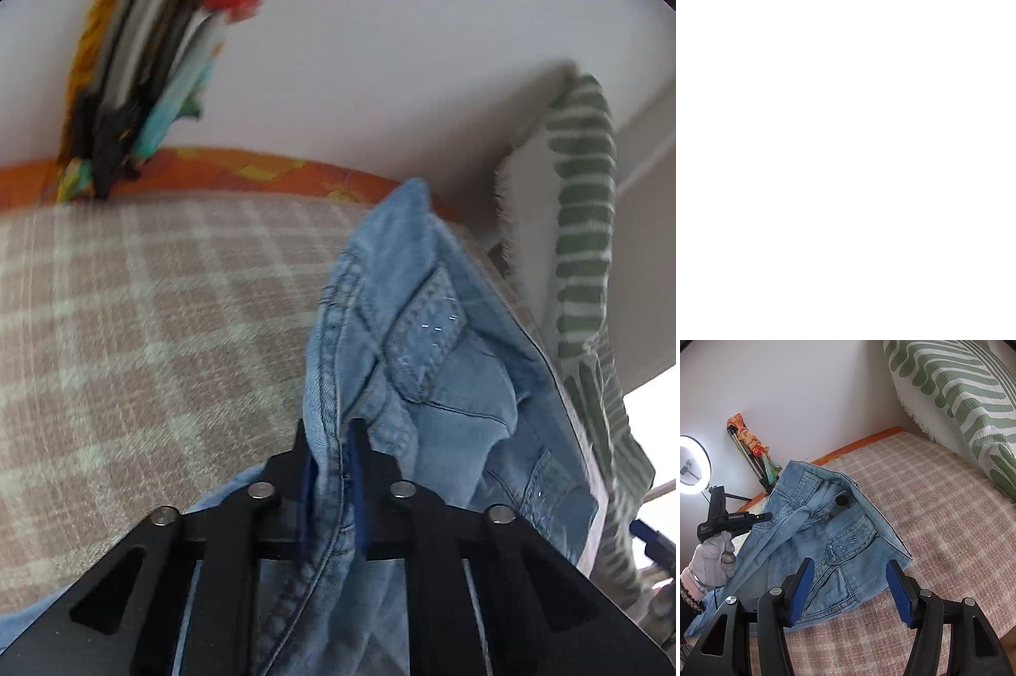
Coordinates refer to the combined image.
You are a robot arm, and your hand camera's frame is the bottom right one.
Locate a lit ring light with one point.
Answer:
[686,465]

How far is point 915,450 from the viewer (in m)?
0.379

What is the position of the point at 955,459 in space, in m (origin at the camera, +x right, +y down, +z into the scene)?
(0.249, -0.116, 0.300)

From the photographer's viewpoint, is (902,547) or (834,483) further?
(834,483)

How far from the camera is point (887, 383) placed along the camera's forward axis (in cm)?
43.4

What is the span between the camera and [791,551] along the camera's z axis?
0.925 feet

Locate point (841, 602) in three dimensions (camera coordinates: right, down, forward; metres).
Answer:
(-0.008, 0.119, 0.176)

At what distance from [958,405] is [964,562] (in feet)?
1.077

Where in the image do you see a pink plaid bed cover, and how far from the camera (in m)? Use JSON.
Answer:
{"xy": [937, 500], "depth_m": 0.252}

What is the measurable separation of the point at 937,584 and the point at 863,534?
127mm

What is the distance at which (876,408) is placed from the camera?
0.495 meters

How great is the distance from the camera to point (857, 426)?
0.533m

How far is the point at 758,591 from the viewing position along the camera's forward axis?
256mm

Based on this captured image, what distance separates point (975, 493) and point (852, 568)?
0.257 m

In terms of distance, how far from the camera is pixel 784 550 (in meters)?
0.295

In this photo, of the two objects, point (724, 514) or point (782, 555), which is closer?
point (724, 514)

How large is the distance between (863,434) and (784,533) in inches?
17.84

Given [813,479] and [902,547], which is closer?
[902,547]

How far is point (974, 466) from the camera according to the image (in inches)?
10.55
